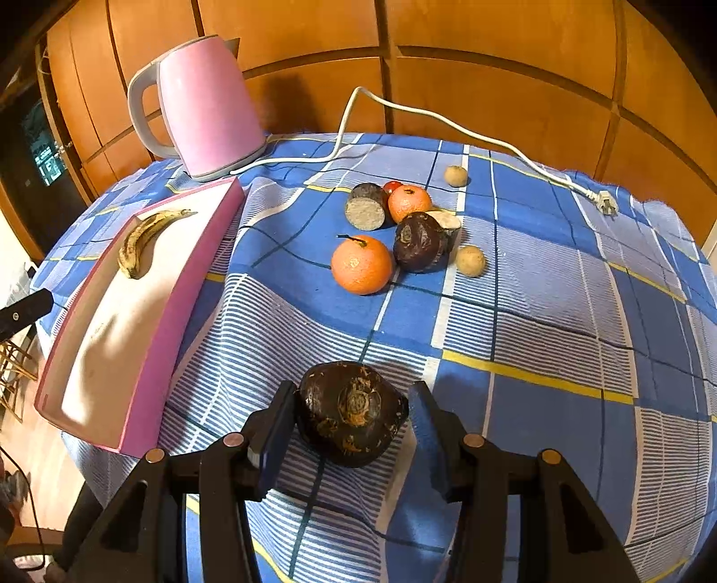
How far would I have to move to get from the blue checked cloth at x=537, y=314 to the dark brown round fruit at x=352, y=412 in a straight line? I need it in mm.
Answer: Approximately 151 mm.
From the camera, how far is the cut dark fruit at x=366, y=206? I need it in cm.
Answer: I'd say 21.4 cm.
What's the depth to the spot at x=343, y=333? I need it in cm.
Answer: 17.0 cm, roughly.
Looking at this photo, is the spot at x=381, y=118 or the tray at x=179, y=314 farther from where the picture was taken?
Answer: Looks like the spot at x=381, y=118.
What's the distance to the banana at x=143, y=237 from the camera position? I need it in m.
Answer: Close to 0.255 m.
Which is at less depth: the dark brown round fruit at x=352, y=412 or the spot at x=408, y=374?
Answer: The closer one is the dark brown round fruit at x=352, y=412.
